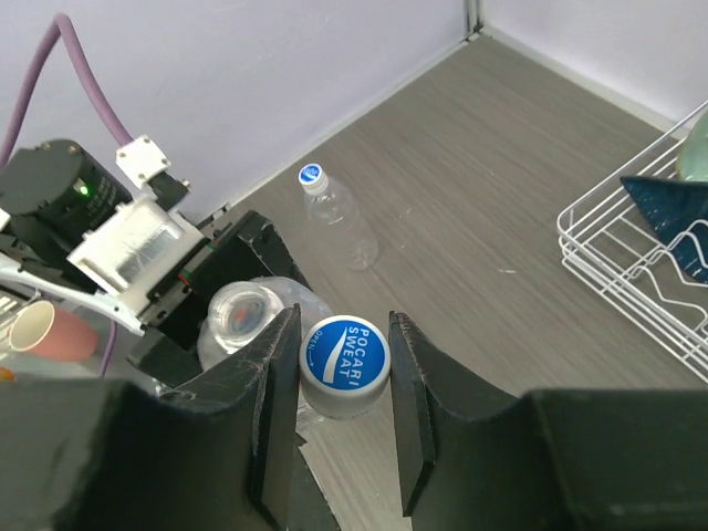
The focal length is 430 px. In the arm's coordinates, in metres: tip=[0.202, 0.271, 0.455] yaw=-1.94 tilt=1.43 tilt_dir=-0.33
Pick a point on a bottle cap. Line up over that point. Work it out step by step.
Bottle cap: at (345, 354)
Spot straight below the gripper: (451, 466)
Offset right in the image ≈ 0.003 m
Offset up in the image ≈ -0.017 m, ignoring height (the point only appears above the landing spot because of the viewpoint)
Image right, in the arm's axes = (cos(yaw), sin(yaw)) = (cos(-1.94), sin(-1.94)) = (-0.361, -0.933)
Image up, in the arm's axes = (-sin(yaw), cos(yaw)) = (0.933, -0.361)
Move = offset right · image right + offset up · image up = 0.003 · (-0.361, -0.933) + (-0.017) · (0.933, -0.361) = (-0.017, 0.003) m
Target = tip + move = (0.202, 0.271) + (-0.017, 0.003) = (0.185, 0.274) m
Length of the move = √((-0.017)² + 0.003²) = 0.017 m
Already lined up (within 0.02 m)? 0.017 < 0.02, so yes
